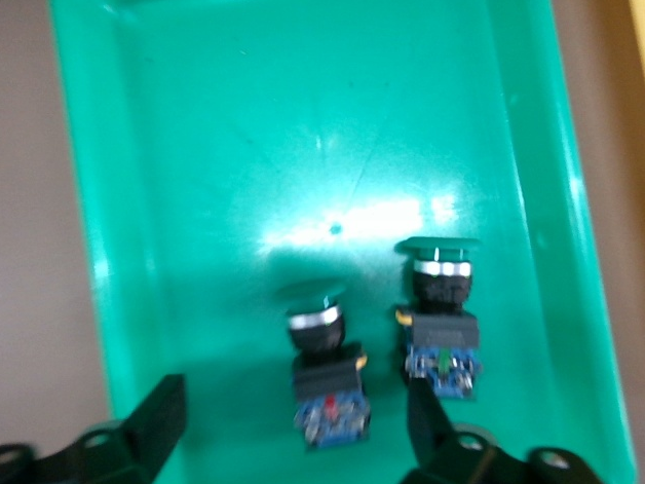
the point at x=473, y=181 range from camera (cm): 22
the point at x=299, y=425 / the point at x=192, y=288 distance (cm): 9
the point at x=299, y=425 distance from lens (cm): 19
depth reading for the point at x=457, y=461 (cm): 10
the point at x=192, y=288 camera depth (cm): 22
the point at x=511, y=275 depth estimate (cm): 22
